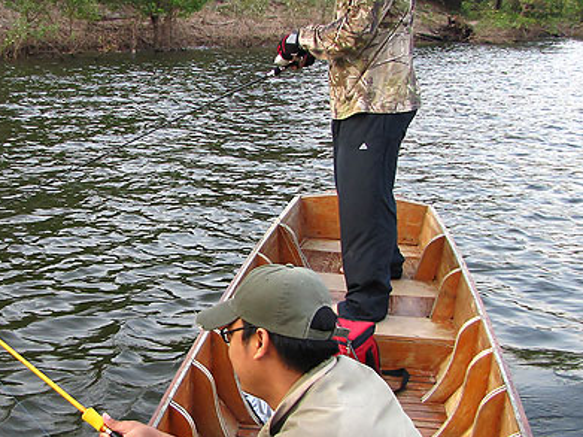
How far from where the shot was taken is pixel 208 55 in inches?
1108

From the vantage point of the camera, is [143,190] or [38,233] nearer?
[38,233]

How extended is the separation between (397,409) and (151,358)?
4.35 metres

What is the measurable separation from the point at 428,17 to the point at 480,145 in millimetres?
31447

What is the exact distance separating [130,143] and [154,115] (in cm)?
254

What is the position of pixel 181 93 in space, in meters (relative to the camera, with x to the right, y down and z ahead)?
(-2.59, -2.92, 20.02)

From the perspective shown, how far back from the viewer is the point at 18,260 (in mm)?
8415

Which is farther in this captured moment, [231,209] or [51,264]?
[231,209]

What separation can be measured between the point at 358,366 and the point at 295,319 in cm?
23

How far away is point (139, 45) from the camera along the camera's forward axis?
28873mm

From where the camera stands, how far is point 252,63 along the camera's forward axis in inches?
1062

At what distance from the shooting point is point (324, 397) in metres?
2.33

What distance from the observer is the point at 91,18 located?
26.6m

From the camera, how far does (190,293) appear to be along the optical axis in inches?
313

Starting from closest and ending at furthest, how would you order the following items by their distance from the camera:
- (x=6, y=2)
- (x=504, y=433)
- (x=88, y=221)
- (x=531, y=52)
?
(x=504, y=433)
(x=88, y=221)
(x=6, y=2)
(x=531, y=52)

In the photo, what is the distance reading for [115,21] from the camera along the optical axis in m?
29.4

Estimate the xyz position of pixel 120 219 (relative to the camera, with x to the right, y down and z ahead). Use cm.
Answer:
(-205, 1, 1010)

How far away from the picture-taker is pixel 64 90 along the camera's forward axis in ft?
63.9

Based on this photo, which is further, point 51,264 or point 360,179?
point 51,264

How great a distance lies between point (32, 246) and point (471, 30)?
3788 centimetres

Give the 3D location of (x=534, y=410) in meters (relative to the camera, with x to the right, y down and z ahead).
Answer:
(1.73, 1.39, 6.37)

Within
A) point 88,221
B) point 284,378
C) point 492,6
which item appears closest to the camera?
point 284,378

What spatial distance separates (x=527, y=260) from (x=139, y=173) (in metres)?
5.56
